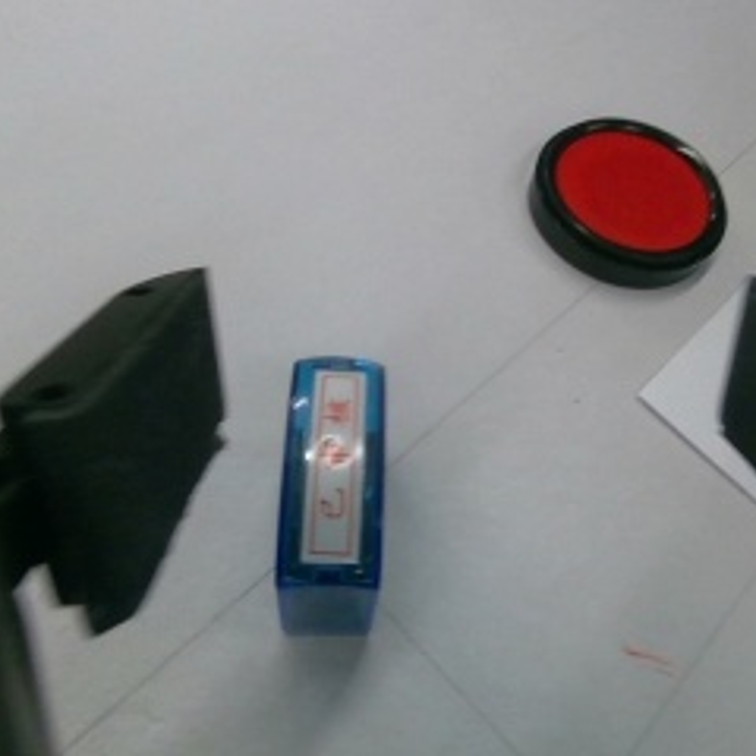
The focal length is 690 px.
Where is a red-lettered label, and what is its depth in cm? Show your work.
Position in the image: (332, 508)
Opposite edges: (329, 563), (340, 371)
Span in the image = √((340 − 329)² + (563 − 371)²) = 192 px
Physical span ≈ 3.8 cm
Depth = focal length × physical span / span in the image = 690 × 3.8 / 192 = 13.7 cm
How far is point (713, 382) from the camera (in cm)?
21.7
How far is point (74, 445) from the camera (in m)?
0.071
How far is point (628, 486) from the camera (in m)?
0.196
